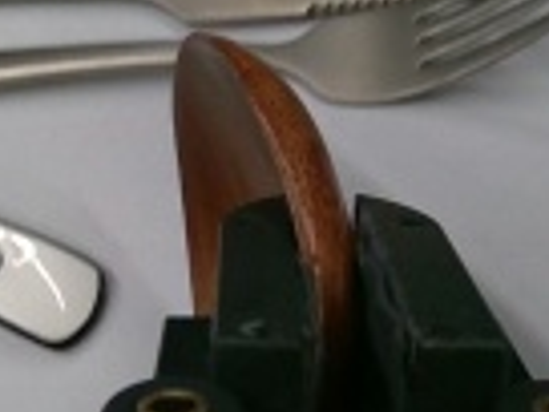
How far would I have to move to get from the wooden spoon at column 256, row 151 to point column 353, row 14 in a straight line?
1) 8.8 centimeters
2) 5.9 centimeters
1
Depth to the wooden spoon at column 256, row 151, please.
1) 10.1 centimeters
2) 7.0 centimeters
1
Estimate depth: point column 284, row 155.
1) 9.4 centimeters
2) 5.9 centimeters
1
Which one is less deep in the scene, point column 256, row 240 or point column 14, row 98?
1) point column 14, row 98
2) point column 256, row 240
2
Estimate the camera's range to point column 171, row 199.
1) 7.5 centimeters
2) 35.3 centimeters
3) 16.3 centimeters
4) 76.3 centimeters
3
